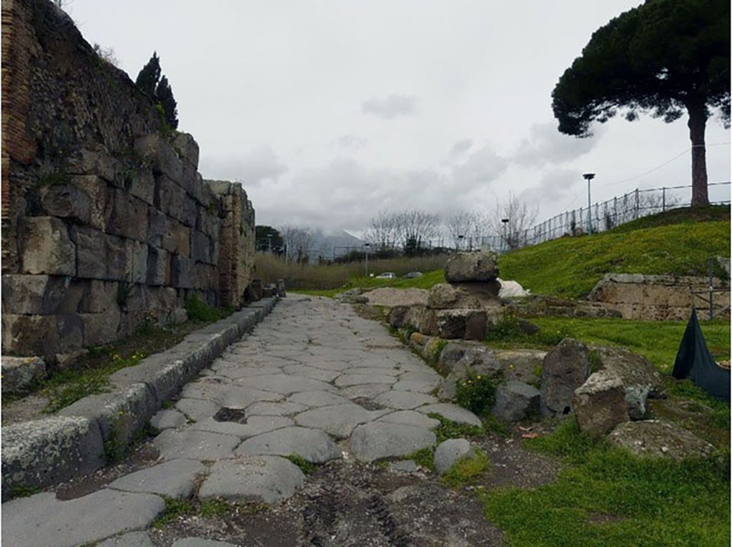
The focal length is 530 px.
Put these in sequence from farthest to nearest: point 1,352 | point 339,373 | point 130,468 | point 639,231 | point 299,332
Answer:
1. point 639,231
2. point 299,332
3. point 339,373
4. point 1,352
5. point 130,468

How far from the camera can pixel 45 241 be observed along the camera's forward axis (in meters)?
3.94

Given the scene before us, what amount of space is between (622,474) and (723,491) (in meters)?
0.40

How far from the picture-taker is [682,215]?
70.4 ft

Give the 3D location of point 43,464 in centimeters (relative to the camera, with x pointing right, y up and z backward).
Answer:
(-149, -88, -246)

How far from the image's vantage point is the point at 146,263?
5.91 meters

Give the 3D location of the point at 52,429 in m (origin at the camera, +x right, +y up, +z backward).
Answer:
(-1.50, -0.75, -2.55)

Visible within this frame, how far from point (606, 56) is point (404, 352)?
68.9 ft

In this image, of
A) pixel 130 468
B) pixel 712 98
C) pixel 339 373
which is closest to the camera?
pixel 130 468

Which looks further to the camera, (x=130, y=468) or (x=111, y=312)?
(x=111, y=312)

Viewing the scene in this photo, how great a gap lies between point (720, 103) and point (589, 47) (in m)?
5.98

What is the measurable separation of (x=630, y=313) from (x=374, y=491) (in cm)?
1235

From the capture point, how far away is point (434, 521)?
2.27 metres

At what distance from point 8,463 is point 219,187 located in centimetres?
898

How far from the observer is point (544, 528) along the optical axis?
2096 mm

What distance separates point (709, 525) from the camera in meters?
2.06

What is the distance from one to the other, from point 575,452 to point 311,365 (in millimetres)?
3424

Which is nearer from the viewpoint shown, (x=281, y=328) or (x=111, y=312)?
(x=111, y=312)

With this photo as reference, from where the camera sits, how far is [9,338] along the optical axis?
3770 millimetres

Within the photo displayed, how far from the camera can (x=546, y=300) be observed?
11.5 metres

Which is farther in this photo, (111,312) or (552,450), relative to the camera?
(111,312)

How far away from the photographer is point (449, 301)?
6.69m

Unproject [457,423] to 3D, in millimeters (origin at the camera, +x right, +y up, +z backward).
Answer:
(628, -1029, -3635)
